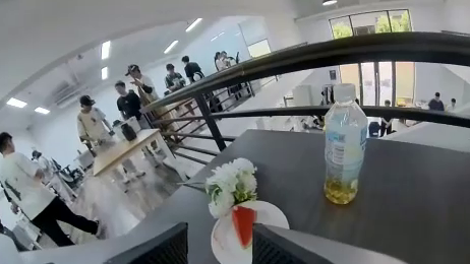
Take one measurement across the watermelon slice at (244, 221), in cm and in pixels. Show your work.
True size ≈ 7.3 cm
Edge pixels: (244, 207), (244, 247)
Apparent size = 247 − 207 = 40 px
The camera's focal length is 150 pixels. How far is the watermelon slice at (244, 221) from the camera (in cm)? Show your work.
Depth = focal length × true size / apparent size = 150 × 7.3 / 40 = 27.4 cm
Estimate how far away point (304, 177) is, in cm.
33.3
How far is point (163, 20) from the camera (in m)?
2.022
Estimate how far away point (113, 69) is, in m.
4.408
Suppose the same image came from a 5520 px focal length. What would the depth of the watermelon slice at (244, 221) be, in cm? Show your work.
Depth = focal length × true size / apparent size = 5520 × 7.3 / 40 = 1007.4 cm
